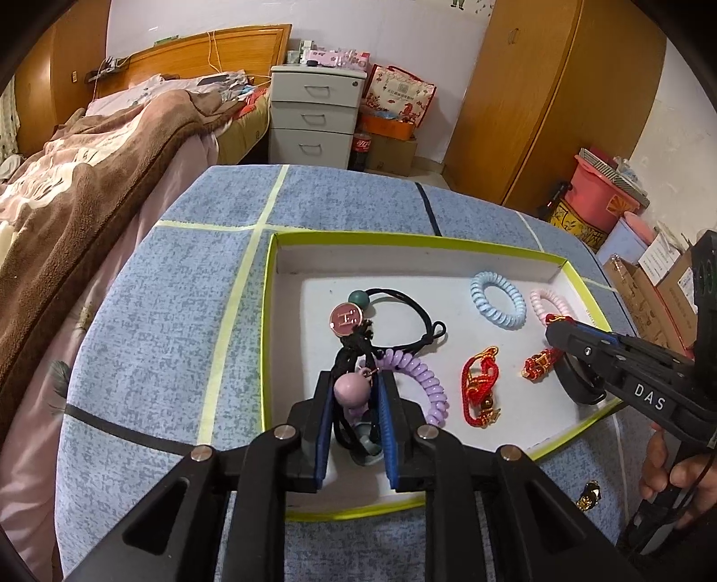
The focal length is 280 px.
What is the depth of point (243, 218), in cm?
21.2
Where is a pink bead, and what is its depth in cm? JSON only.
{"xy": [352, 388], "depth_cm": 10.5}
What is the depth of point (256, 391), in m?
0.13
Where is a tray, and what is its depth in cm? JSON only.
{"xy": [312, 269], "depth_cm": 18.1}
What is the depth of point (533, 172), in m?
0.79
